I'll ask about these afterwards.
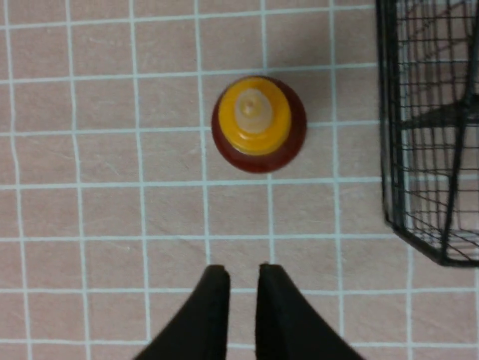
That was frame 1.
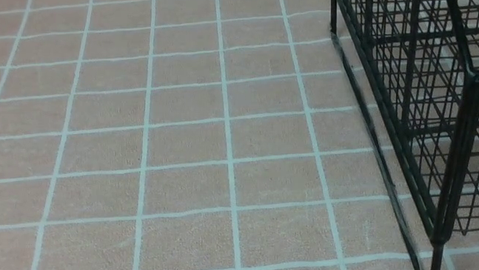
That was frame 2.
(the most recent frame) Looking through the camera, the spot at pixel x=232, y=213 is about 33.8 cm away.
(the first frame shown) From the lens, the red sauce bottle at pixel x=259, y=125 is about 18.7 cm away.
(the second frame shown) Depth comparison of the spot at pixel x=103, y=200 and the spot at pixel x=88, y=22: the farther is the spot at pixel x=88, y=22.
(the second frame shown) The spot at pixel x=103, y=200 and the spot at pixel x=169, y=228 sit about 4.2 cm from each other.
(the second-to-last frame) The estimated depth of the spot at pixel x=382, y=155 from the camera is 32.3 cm.
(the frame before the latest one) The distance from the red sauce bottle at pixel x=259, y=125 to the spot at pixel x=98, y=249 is 20.7 cm.
